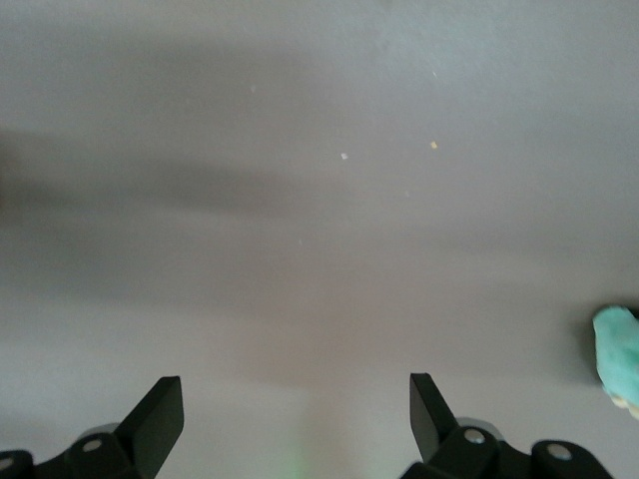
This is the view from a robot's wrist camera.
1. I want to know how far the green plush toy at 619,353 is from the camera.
407mm
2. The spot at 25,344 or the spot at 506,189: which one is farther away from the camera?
the spot at 25,344
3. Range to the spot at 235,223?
382mm
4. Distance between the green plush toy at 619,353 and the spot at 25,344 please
658mm
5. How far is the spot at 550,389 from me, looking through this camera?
500mm
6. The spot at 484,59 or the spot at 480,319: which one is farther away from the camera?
the spot at 480,319
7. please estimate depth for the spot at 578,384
497mm
